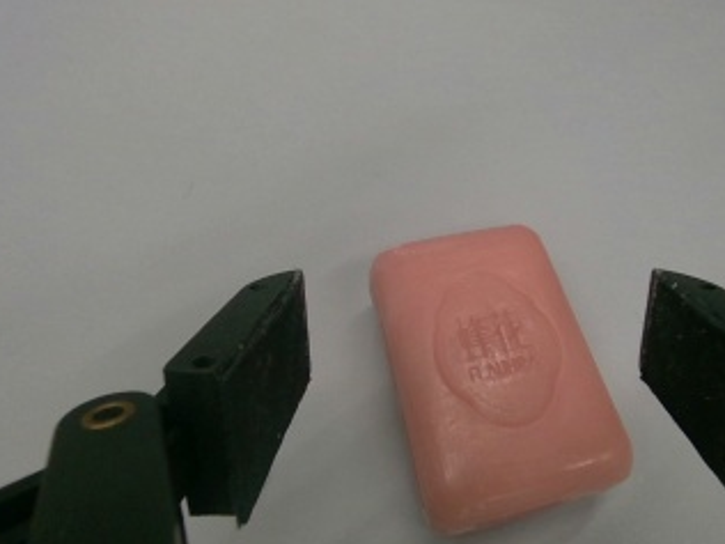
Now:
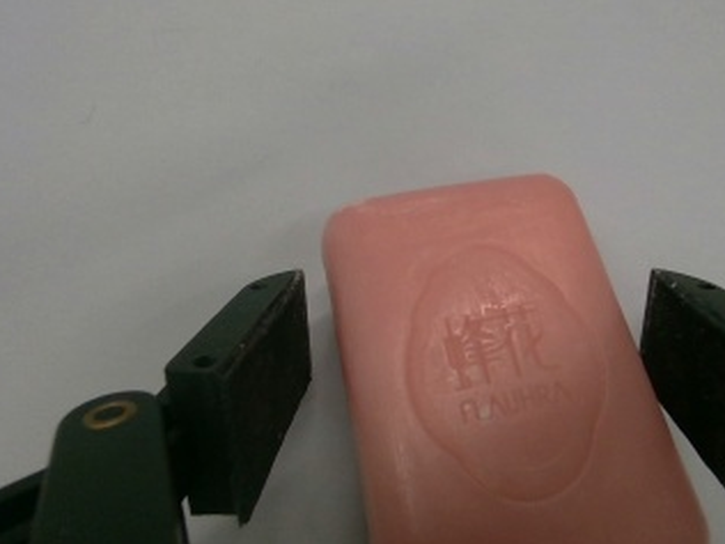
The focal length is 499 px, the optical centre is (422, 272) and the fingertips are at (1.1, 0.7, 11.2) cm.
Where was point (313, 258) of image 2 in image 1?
[359, 287]
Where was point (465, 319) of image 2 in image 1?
[470, 318]
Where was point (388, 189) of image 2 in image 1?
[410, 239]
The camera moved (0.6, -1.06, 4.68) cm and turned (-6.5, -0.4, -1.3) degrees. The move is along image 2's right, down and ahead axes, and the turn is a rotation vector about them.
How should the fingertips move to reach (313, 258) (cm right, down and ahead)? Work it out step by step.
Same point in image 1: (359, 287)
Lens distortion: small
With the camera's turn undone = (359, 287) rotated by (6.5, 0.4, 1.3) degrees = (363, 229)
Parallax in x = 363 - 313 = 50 px
Pixels from centre = 363 - 422 = -59 px
Depth = (focal length × move right - pixels from centre × move ahead) / parallax = (499 × 0.6 - (-59) × 4.68) / 50 = (299.4 - (-276.12)) / 50 = 575.52 / 50 = 11.5 cm
Right of the camera = (x - centre x) × depth / focal length = (313 - 422) × 11.5 / 499 = -2.5 cm
Down from the camera = (y - centre y) × depth / focal length = (258 - 272) × 11.5 / 499 = -0.3 cm
From the fingertips = (right, down, depth) - fingertips = (-2.5, -0.3, 11.5) - (1.1, 0.7, 11.2) = (-3.6, -1.0, 0.3) cm
If I closed now, would that point be between the fingertips? maybe
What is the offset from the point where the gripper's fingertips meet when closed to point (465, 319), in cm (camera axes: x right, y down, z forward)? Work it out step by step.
Same point in image 1: (470, 318)
Lens distortion: small
With the camera's turn undone = (470, 318) rotated by (6.5, 0.4, 1.3) degrees = (473, 262)
Parallax in y = 262 - 319 = -57 px
Pixels from centre = 262 - 272 = -10 px
Depth = (focal length × move down - pixels from centre × move ahead) / parallax = (499 × (-1.06) - (-10) × 4.68) / (-57) = (-528.94 - (-46.8)) / (-57) = -482.14 / (-57) = 8.5 cm
Right of the camera = (x - centre x) × depth / focal length = (465 - 422) × 8.5 / 499 = 0.7 cm
Down from the camera = (y - centre y) × depth / focal length = (319 - 272) × 8.5 / 499 = 0.8 cm
From the fingertips = (right, down, depth) - fingertips = (0.7, 0.8, 8.5) - (1.1, 0.7, 11.2) = (-0.4, 0.1, -2.7) cm
If I closed now, would that point be between the fingertips? maybe
